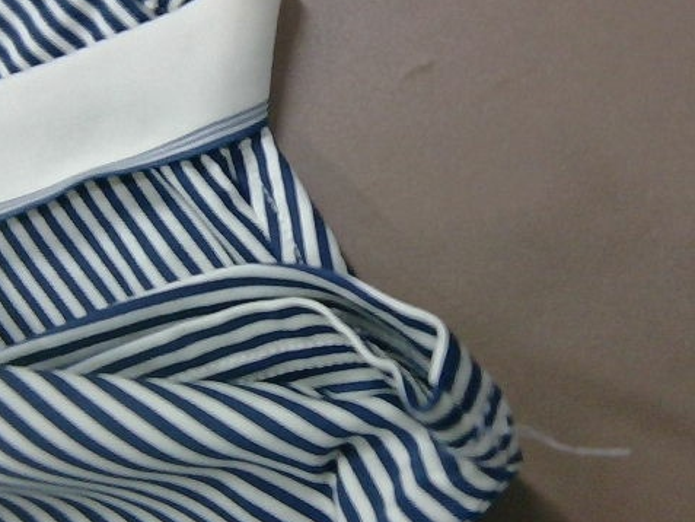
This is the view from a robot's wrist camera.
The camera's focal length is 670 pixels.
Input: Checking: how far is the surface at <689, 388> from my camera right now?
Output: Its depth is about 16.2 cm.
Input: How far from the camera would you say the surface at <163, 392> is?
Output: Around 15.4 cm.
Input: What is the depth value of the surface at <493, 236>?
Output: It's 17.0 cm away.
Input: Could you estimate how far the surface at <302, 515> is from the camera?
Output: I'd estimate 16.2 cm.
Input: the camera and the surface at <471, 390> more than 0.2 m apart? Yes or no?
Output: No.
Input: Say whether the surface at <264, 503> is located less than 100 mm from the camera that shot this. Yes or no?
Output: No.
